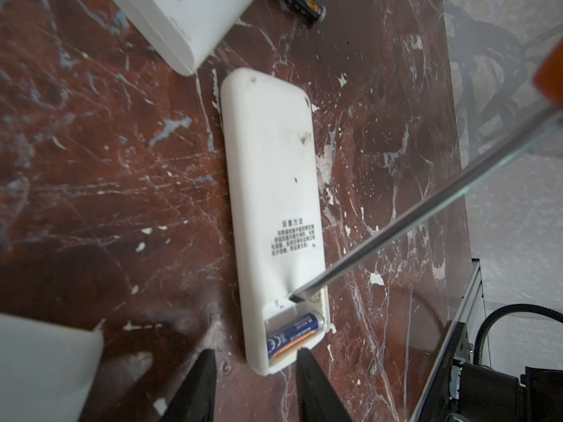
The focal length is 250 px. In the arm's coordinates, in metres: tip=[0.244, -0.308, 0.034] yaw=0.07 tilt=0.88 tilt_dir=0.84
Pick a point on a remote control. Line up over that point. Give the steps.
Remote control: at (271, 184)
Spot straight below the gripper: (217, 346)
Gap right in the picture ≈ 0.016 m
Gap up in the picture ≈ 0.069 m
Picture right, in the arm's axes = (cos(yaw), sin(yaw)) = (cos(0.07), sin(0.07)) = (0.998, 0.070)
Picture up, in the arm's axes = (-sin(yaw), cos(yaw)) = (-0.070, 0.998)
Move = gap right * picture right + gap up * picture up = 0.016 * (0.998, 0.070) + 0.069 * (-0.070, 0.998) = (0.011, 0.070) m
New position = tip + move = (0.244, -0.308) + (0.011, 0.070) = (0.255, -0.238) m
Distance to move = sqrt(0.011^2 + 0.070^2) = 0.071 m
Lined up to begin with (within 0.02 m)? 0.071 >= 0.02, so no
